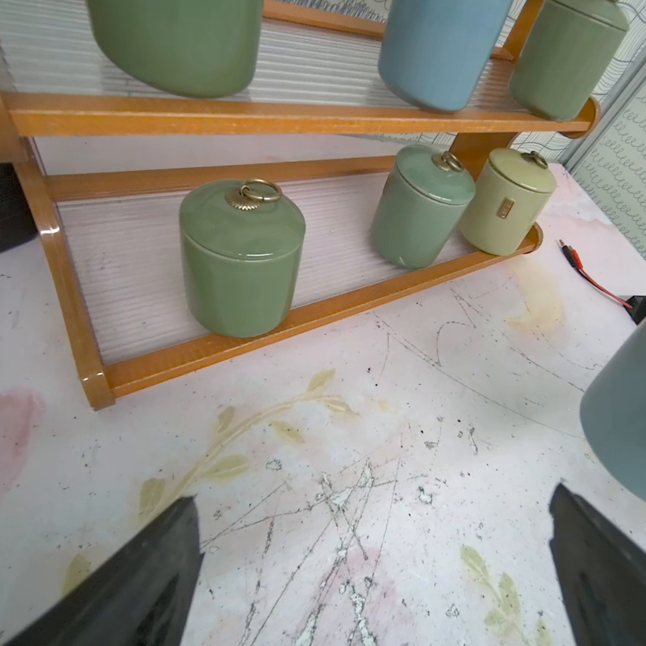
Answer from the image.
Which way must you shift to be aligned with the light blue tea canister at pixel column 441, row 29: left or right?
right

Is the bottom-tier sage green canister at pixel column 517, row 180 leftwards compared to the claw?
nope

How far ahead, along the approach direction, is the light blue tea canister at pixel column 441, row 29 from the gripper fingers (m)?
0.212

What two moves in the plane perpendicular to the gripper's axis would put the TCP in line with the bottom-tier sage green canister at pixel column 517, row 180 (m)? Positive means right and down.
(0.142, -0.031)

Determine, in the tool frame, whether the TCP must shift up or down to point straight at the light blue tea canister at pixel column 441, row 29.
up

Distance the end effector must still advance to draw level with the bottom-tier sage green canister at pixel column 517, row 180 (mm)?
327

